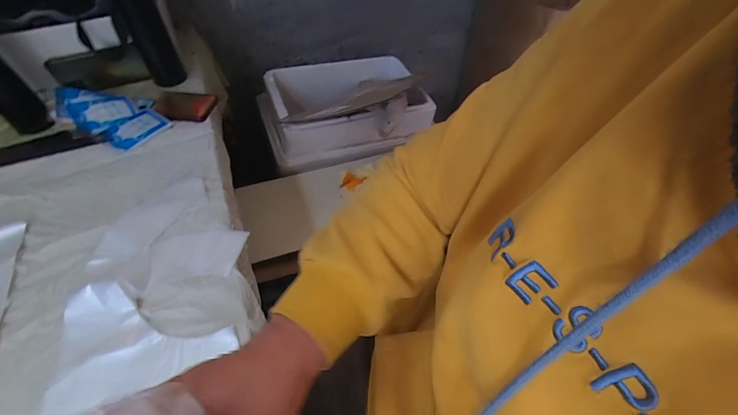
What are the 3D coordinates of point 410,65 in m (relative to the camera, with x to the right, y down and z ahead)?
(0.144, -0.500, 1.174)

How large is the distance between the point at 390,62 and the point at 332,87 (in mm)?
206

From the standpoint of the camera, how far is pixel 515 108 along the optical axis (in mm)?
220

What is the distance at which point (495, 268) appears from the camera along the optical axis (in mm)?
200

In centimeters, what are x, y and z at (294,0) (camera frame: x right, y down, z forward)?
(-17.8, -49.3, 79.6)

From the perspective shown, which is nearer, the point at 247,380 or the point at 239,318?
the point at 247,380

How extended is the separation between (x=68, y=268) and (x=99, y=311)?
0.096 m

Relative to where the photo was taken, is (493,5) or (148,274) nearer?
(148,274)

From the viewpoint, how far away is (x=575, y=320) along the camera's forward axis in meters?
0.175

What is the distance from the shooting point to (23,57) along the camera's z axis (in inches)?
22.21

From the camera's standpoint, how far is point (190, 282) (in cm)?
40.9

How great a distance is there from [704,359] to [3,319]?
0.610 metres

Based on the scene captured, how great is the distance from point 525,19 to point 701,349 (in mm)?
1240

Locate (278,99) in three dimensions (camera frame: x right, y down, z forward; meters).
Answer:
(-0.229, -0.272, 0.844)

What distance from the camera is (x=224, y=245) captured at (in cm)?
43.6

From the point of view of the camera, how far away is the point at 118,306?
37.9cm

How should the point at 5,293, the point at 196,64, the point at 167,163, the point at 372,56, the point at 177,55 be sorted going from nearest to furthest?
the point at 5,293 → the point at 167,163 → the point at 177,55 → the point at 196,64 → the point at 372,56

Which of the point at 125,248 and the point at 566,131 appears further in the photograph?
the point at 125,248

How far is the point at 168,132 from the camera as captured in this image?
0.569 m

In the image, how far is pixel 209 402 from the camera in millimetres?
204

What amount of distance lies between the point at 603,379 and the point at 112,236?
0.536 metres

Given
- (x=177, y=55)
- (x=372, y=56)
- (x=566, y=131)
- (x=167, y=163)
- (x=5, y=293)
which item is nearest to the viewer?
(x=566, y=131)

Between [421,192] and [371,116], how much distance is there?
58.5 centimetres
